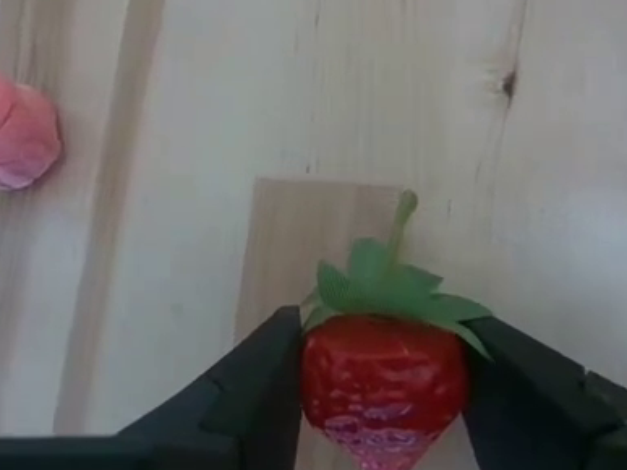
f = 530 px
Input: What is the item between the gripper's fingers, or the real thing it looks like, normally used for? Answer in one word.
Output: Eating
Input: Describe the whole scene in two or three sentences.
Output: Seen from above, a black two-fingered gripper holds a glossy red strawberry, possibly a fake one, with green leaves and a stem. Beneath it is a flat tan rectangular piece on a light wooden surface with visible grain and a dark knot. A rounded pink object is partly visible at the left edge.
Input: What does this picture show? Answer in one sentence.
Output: A black gripper is holding a shiny red strawberry with green leaves over a pale wooden surface.
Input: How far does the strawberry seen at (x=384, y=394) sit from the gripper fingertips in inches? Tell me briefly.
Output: 1.0 inches, roughly.
